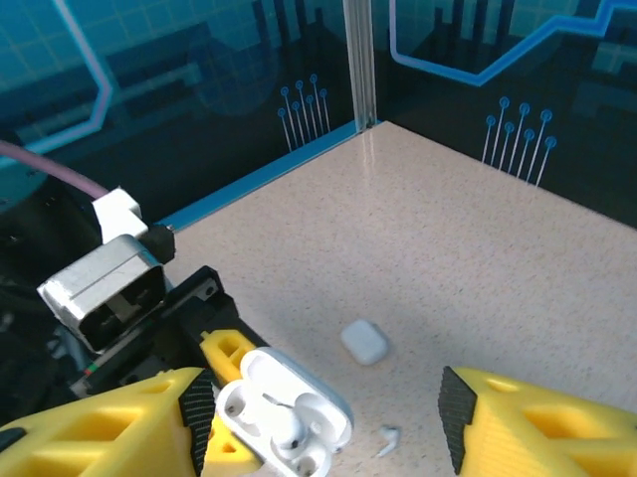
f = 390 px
1. Which of the point at (613, 16) and the point at (159, 368) is the camera farther from?
the point at (613, 16)
2. Please report the distance between the lens and the point at (389, 147). Give it in cm.
~82.7 cm
3. How much farther off is the point at (572, 137) than the point at (74, 225) (cm)?
~35.4 cm
4. Now determine: the point at (572, 88) or the point at (58, 359), which is farther from the camera?
the point at (572, 88)
5. Could you tell me how far apart the point at (389, 147) and the point at (58, 359) really are (cm)?
~67.9 cm
